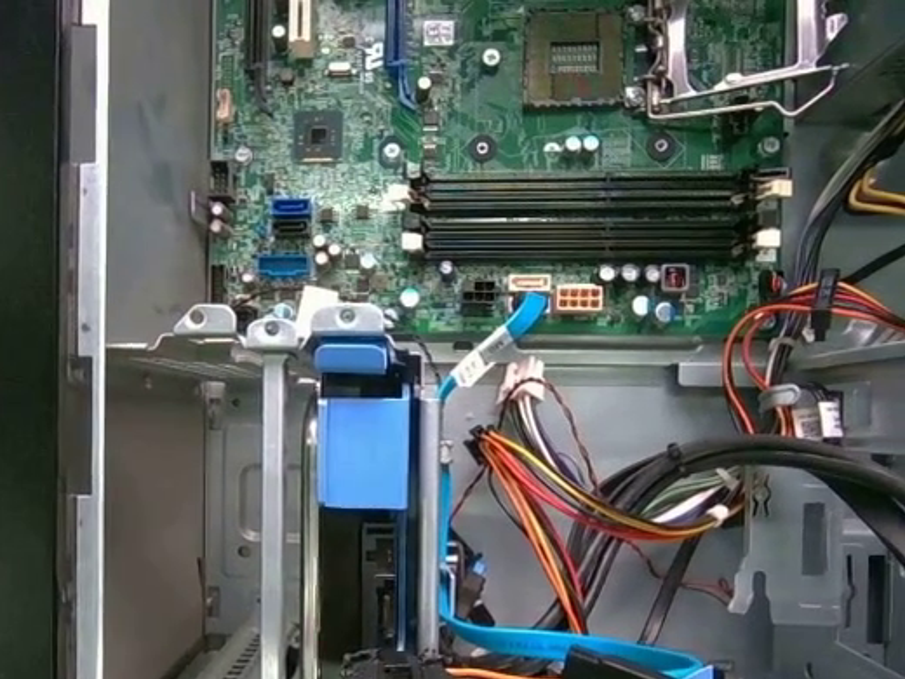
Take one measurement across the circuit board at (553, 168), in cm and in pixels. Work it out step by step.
True span ~ 24.3 cm
Opposite edges: (214, 168), (775, 168)
Apparent span = 775 - 214 = 561 px
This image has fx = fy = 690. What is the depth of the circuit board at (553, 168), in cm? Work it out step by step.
Distance = focal length * true span / apparent span = 690 * 24.3 / 561 = 29.9 cm
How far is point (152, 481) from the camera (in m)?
0.257
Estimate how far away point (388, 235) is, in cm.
30.7
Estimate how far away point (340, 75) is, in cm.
30.7
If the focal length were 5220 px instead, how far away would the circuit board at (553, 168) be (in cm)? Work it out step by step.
Distance = focal length * true span / apparent span = 5220 * 24.3 / 561 = 226.1 cm
